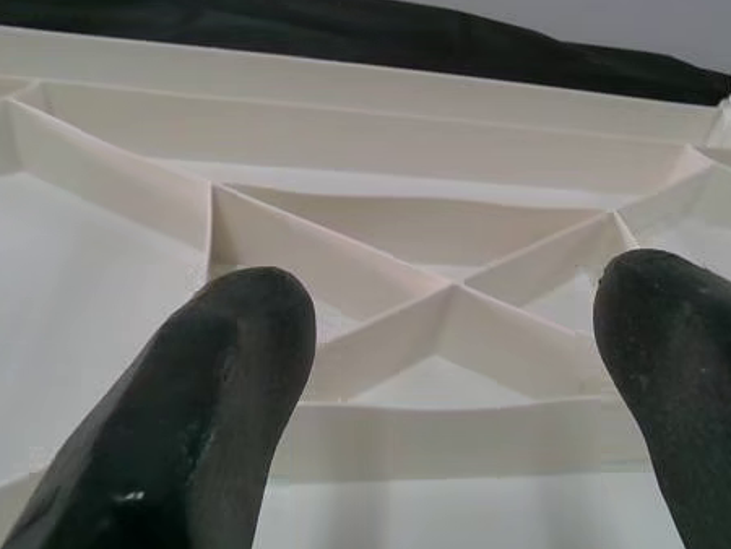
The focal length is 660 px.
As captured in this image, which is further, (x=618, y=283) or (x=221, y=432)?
(x=618, y=283)

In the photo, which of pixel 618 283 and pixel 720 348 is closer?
pixel 720 348

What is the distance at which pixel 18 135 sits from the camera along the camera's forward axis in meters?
0.255

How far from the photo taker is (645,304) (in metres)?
0.088

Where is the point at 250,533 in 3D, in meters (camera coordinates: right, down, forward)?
(-0.013, 0.029, 0.077)

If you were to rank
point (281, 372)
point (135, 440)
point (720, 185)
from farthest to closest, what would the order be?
1. point (720, 185)
2. point (281, 372)
3. point (135, 440)

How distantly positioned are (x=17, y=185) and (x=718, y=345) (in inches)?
10.03

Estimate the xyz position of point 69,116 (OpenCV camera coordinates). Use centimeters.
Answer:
(-11.9, -6.4, 26.9)

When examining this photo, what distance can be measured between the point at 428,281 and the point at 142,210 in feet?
0.359

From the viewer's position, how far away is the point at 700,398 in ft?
0.238

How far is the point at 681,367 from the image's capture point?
3.03 inches

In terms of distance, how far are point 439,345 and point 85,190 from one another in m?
0.144

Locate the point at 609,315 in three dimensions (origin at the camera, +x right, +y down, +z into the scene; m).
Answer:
(0.037, 0.006, 0.098)

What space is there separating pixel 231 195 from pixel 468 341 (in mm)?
93

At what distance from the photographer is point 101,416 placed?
0.064 m

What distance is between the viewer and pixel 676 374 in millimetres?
78

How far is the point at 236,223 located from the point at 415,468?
101 millimetres

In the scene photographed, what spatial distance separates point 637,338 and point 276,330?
4.9 cm

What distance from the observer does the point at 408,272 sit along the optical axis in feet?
0.700

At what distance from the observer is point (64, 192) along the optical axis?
25.5cm

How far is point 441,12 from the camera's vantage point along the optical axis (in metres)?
0.606

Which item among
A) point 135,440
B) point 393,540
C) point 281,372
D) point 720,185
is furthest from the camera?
point 720,185

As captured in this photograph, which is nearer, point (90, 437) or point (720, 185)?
point (90, 437)
